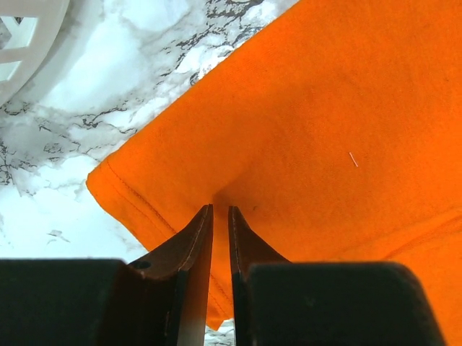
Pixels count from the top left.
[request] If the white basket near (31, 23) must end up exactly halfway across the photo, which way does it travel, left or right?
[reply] right
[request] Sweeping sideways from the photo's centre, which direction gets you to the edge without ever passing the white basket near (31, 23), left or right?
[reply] right
